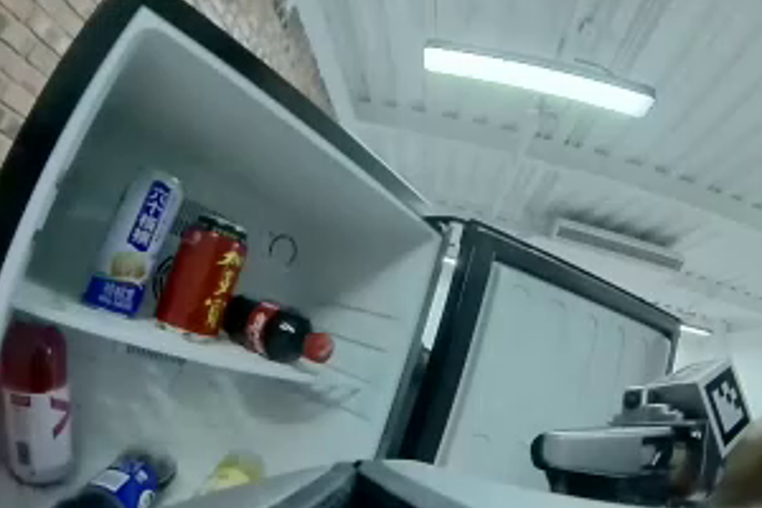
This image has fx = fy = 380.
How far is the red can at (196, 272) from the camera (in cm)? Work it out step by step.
Physical span ≈ 6.8 cm
Endpoints: (171, 264), (234, 285)
Span in pixels = sqrt((234 - 171)^2 + (285 - 264)^2) = 66 px
Distance from the camera = focal length * physical span / span in pixels = 380 * 6.8 / 66 = 39.2 cm
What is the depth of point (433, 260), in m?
0.463
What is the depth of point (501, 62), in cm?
189.1
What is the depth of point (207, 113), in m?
0.345
